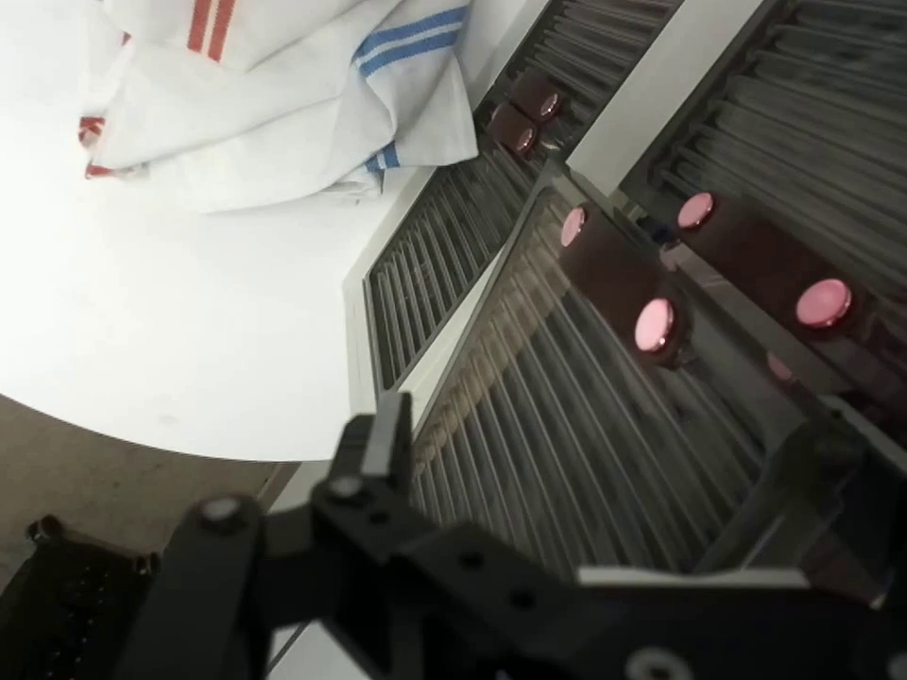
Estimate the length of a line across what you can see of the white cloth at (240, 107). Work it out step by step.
Real size ≈ 28.3 cm
Endpoints: (85, 116), (466, 96)
Size in pixels = √((466 - 85)² + (116 - 96)²) = 382 px
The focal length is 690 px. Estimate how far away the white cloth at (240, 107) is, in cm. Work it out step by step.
Depth = focal length · real size / size in pixels = 690 · 28.3 / 382 = 51.1 cm
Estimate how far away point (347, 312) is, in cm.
59.7
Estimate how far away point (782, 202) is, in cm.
22.9
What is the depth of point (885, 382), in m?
0.172
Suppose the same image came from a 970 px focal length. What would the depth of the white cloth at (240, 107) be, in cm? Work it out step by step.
Depth = focal length · real size / size in pixels = 970 · 28.3 / 382 = 71.9 cm
